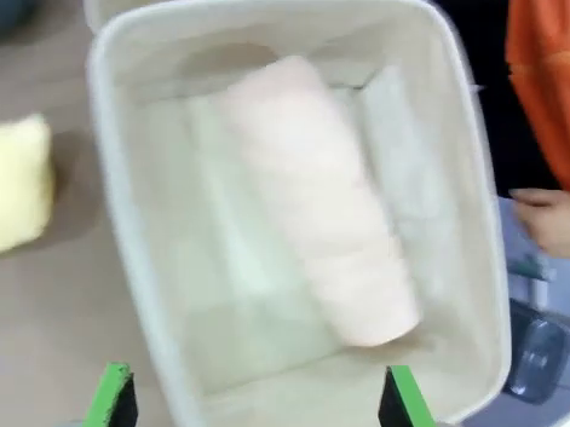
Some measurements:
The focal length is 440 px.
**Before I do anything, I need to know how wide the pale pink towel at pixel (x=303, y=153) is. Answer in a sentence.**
Edge to edge, the pale pink towel at pixel (x=303, y=153) spans 7.0 cm.

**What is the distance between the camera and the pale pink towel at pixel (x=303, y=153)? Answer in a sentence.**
The image puts the pale pink towel at pixel (x=303, y=153) at a depth of 27.4 cm.

